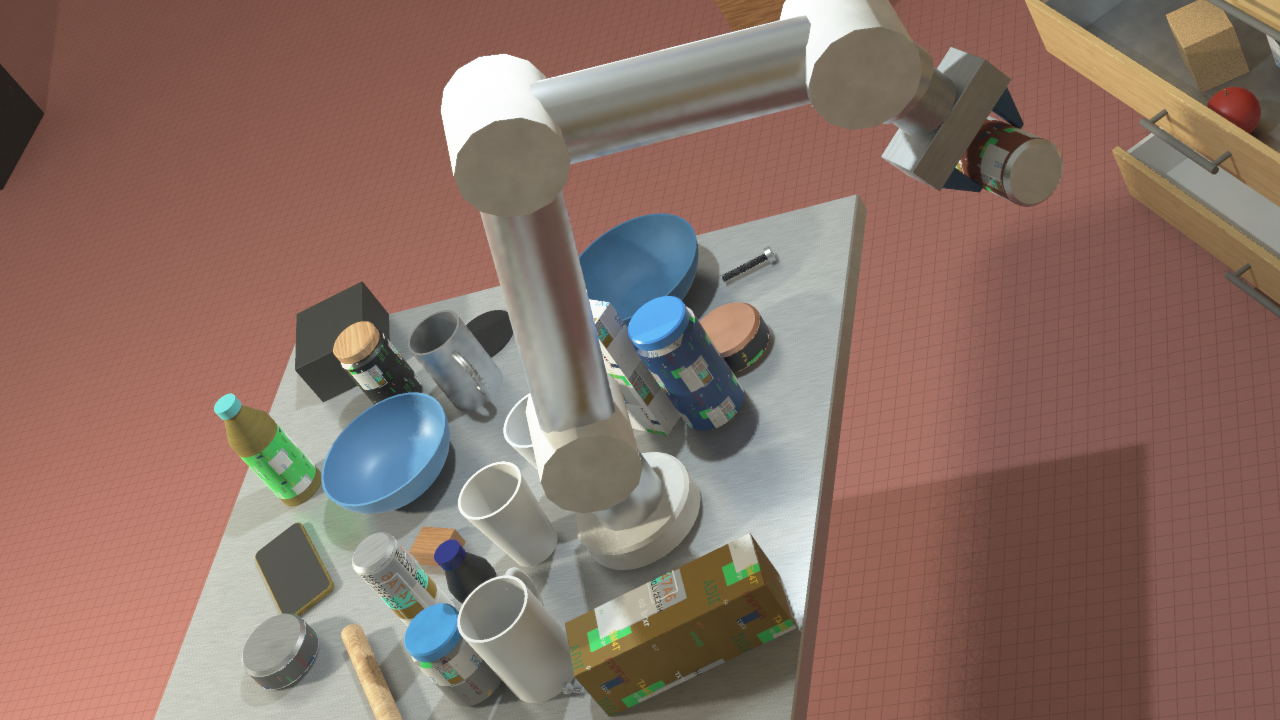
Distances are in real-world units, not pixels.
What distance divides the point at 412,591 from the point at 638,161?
176.1 cm

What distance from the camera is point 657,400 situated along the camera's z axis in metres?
2.132

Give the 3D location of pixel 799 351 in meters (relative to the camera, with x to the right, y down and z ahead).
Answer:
(0.176, -0.009, 2.146)

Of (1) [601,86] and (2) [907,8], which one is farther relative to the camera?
(2) [907,8]

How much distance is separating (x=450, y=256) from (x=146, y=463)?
0.720 meters

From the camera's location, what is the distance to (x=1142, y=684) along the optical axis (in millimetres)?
2411

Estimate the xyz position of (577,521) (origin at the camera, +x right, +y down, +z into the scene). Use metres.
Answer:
(-0.067, 0.173, 2.077)

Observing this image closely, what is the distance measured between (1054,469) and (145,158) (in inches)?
107.41

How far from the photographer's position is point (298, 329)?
252.7 cm

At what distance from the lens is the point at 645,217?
235.2cm

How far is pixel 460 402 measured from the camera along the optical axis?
7.695 feet

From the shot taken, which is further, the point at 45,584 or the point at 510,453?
the point at 45,584

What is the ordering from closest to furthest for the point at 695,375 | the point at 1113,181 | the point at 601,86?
the point at 601,86 → the point at 695,375 → the point at 1113,181

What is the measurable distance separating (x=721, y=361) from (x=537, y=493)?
0.889 feet

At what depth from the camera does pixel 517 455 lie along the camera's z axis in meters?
2.255

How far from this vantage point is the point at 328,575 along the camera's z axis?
2.259 m

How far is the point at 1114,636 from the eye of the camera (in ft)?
8.129
